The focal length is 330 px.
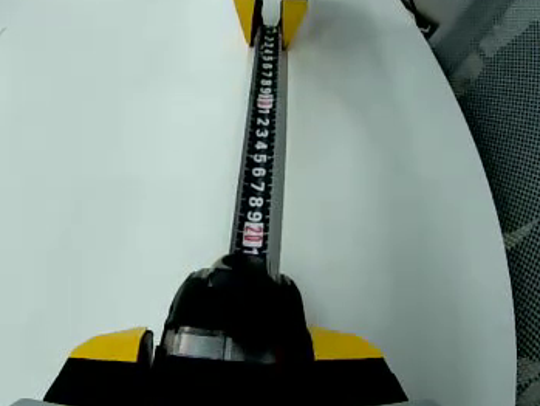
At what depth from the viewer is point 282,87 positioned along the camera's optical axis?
24.7 cm

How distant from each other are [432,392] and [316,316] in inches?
3.45

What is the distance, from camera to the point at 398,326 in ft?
0.55

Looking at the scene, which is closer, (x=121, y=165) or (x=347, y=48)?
(x=121, y=165)

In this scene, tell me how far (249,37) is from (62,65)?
20.1 cm

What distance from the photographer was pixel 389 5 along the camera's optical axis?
0.34 m

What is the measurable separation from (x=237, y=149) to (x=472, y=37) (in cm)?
26.4

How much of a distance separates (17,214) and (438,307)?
0.956 ft

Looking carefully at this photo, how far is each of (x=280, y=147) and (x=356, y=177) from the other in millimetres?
55

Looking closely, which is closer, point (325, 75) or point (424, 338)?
point (424, 338)

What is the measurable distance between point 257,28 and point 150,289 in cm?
23.9

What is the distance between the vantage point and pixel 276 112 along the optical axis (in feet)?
0.75

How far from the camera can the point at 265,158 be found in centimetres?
20.8

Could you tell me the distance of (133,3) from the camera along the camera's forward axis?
33.7 cm

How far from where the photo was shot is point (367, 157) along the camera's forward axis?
0.734 feet

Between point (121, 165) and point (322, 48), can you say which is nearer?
point (121, 165)

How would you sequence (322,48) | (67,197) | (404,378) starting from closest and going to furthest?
(404,378)
(67,197)
(322,48)

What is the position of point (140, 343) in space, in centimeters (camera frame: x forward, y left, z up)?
(9.2, 4.0, -4.6)

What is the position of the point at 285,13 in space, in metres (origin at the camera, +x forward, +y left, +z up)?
(0.249, -0.017, 0.163)

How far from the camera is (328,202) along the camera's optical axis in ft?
0.67

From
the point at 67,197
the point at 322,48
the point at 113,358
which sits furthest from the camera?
the point at 322,48

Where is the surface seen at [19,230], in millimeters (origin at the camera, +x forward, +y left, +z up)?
(181, 176, -23)

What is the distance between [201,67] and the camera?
10.46 inches
